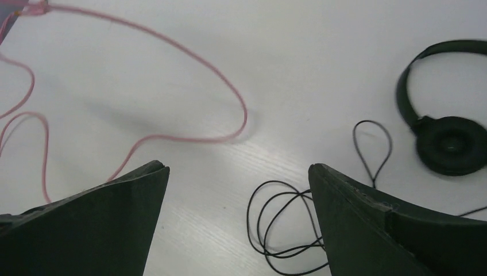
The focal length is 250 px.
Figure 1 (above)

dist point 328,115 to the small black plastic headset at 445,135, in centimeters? 13.6 cm
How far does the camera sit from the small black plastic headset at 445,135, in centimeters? 28.6 cm
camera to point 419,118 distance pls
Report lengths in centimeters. 30.9 cm
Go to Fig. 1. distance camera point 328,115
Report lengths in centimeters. 35.4 cm
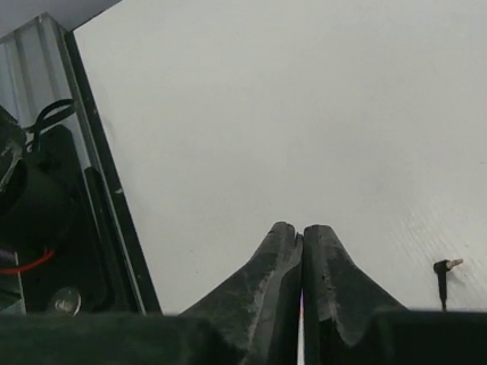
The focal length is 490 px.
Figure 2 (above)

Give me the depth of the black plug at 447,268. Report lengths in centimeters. 29.8 cm
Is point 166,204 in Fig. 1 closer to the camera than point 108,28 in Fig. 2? yes
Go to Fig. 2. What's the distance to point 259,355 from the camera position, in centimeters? 6.6 cm
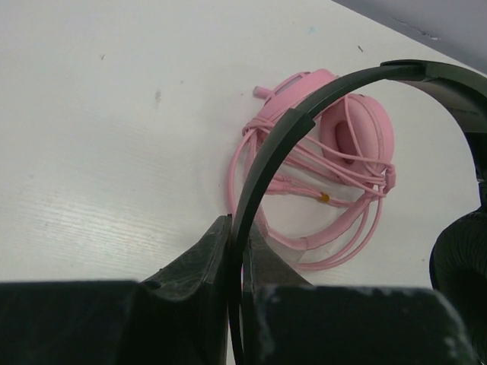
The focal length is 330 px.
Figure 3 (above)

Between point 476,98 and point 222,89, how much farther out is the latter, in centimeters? 30.2 cm
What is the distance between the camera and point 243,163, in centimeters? 38.2 cm
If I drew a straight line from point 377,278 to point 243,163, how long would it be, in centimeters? 21.8 cm
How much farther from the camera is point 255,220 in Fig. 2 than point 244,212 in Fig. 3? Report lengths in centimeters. 26.8 cm
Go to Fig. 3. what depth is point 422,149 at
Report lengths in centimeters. 48.9 cm
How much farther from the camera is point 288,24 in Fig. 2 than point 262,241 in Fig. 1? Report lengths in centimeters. 11.9 cm
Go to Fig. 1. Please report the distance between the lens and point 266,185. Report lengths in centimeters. 35.0 cm
